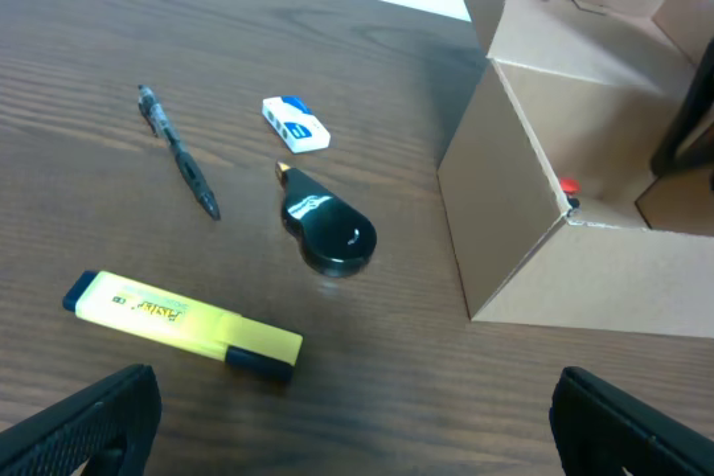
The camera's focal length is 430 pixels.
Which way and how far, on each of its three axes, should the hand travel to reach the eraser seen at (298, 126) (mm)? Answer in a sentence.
Move the gripper 41 mm left, 7 mm up and 252 mm forward.
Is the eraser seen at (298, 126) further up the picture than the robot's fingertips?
Yes.
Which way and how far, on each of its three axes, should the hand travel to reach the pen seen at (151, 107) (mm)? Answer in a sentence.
Move the gripper 145 mm left, 22 mm up and 246 mm forward.
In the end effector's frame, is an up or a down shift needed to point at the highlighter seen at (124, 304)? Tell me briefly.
Shift down.
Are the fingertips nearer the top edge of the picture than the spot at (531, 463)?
Yes.
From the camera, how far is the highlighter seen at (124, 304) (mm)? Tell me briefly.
207 mm from the camera.
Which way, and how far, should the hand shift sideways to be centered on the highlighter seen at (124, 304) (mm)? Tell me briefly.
My estimate is 110 mm left.
